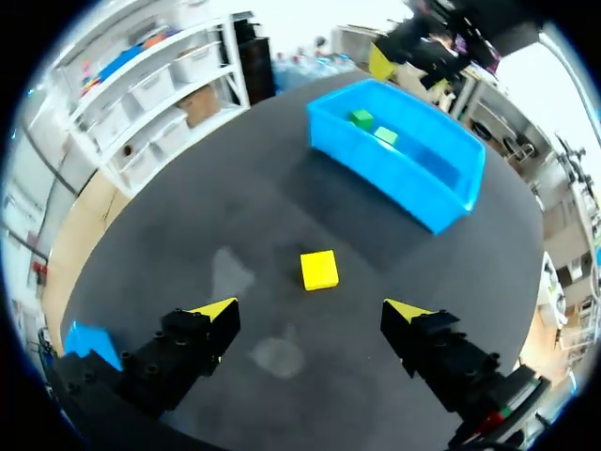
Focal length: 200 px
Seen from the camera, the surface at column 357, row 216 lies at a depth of 23.1 centimeters.
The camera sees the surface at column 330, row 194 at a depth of 24.5 centimeters.
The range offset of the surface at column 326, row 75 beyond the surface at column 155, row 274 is 95.2 centimeters.
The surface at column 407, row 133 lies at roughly 29.3 centimeters from the camera.
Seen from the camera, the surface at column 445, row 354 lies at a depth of 5.0 centimeters.
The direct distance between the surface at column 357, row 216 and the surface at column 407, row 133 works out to 20.4 centimeters.
